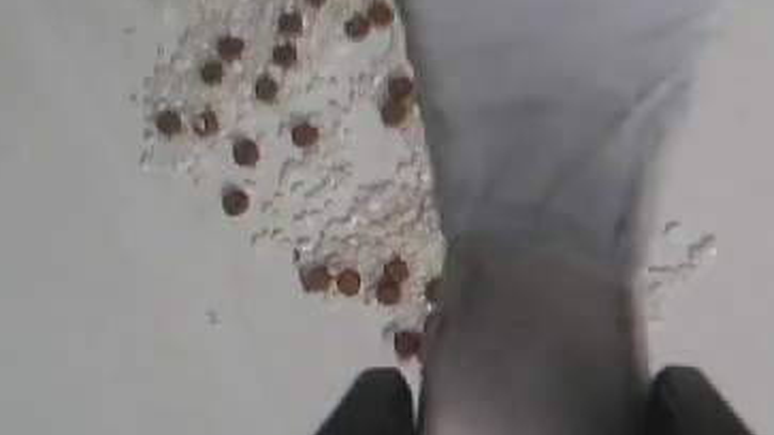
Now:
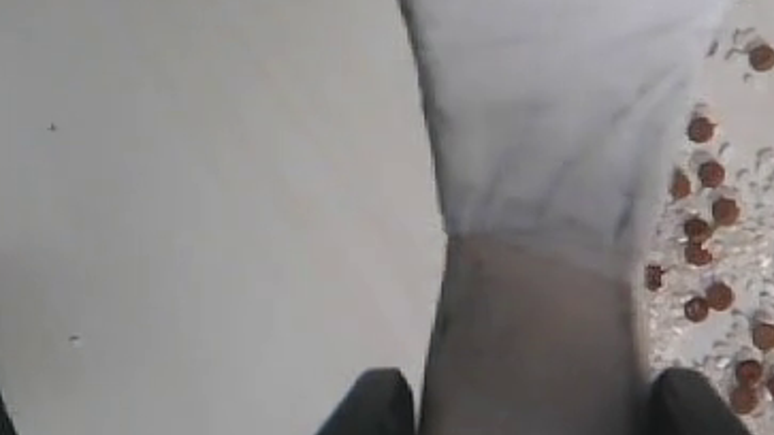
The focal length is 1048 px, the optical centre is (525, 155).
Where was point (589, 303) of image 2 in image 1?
moved
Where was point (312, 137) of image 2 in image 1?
out of view
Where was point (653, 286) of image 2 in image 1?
[316, 3]
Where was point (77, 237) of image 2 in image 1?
out of view
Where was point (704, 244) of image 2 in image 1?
out of view
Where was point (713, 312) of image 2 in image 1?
[372, 31]
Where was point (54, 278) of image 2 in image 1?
out of view
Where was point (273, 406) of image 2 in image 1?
out of view
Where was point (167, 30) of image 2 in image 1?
out of view
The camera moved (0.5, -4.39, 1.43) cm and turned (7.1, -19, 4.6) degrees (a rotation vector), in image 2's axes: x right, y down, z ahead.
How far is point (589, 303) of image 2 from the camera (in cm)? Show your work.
Match in image 1: it moved, so can't triangulate
Depth ≈ 10.8 cm
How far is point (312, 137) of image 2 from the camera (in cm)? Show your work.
Match in image 1: out of view, so can't triangulate
Depth ≈ 38.8 cm
